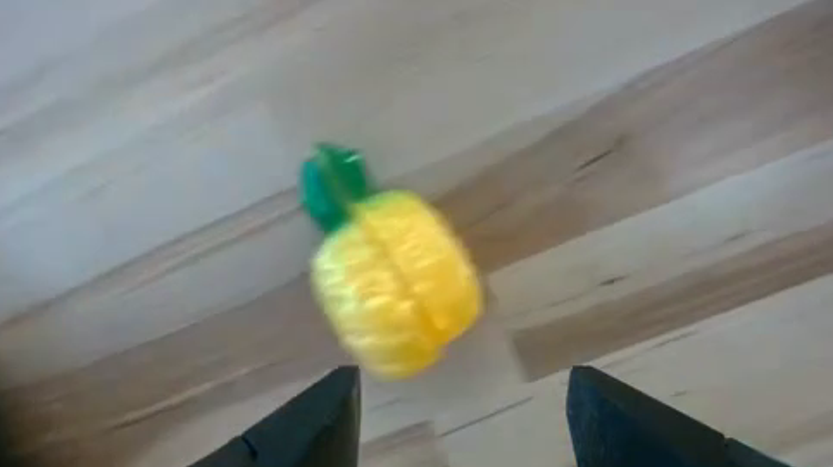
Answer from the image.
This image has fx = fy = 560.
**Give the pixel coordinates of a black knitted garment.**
The camera can't see the black knitted garment from here.

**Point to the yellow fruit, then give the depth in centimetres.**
(394, 280), 16.4 cm

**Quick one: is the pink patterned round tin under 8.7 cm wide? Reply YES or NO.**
I can't spot any pink patterned round tin.

